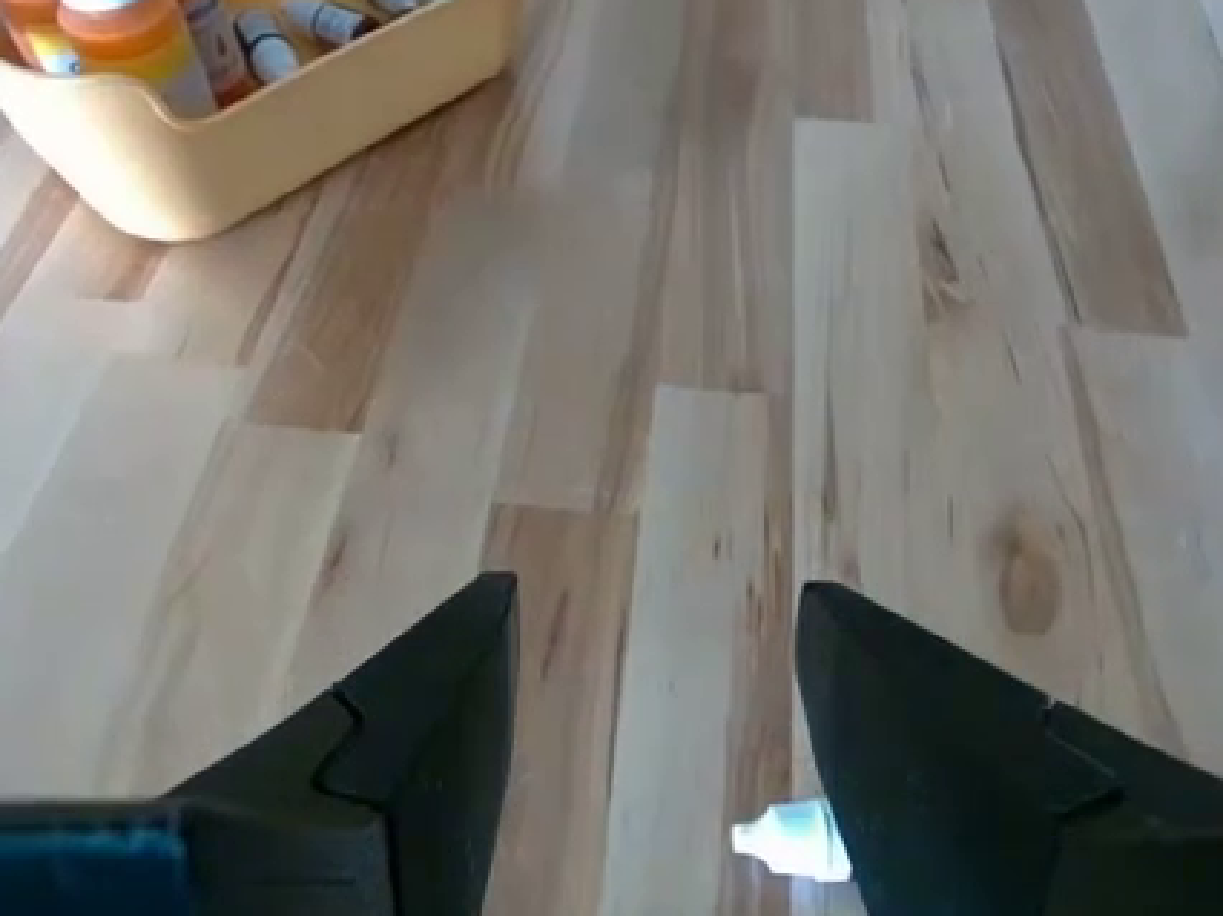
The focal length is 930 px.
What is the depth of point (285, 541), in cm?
26.6
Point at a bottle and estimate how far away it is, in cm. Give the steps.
Location: (122, 15)
Opposite edges: (75, 47), (179, 6)
Size in pixels = sqrt((179 - 75)**2 + (47 - 6)**2) = 112 px
Real size ~ 3.3 cm
Depth = focal length * real size / size in pixels = 930 * 3.3 / 112 = 27.4 cm
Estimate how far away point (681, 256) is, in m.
0.332
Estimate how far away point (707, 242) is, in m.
0.336
